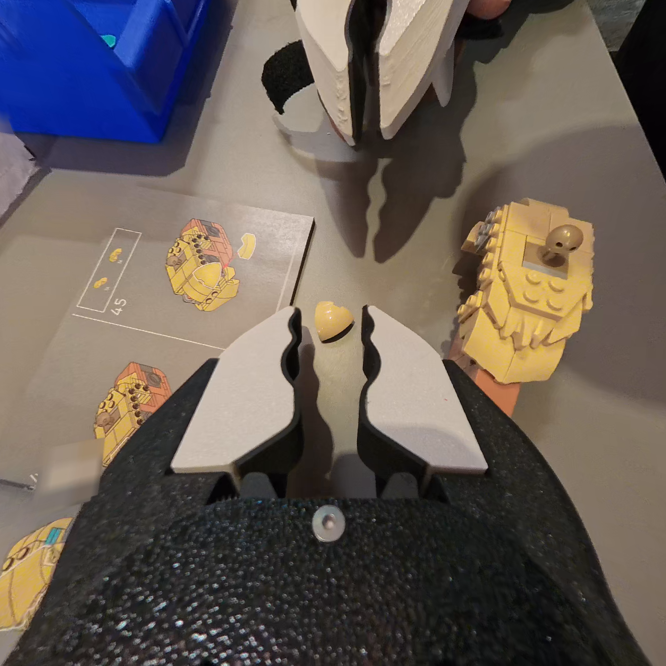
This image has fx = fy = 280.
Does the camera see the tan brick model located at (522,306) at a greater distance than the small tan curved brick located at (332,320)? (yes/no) no
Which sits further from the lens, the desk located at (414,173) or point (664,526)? the desk located at (414,173)
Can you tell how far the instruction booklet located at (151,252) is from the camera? 174 millimeters
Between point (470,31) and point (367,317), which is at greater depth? point (470,31)
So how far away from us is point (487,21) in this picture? 135 millimeters
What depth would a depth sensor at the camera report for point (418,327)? 159 millimeters
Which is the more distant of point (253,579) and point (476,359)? point (476,359)
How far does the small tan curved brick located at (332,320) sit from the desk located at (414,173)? 121 millimeters
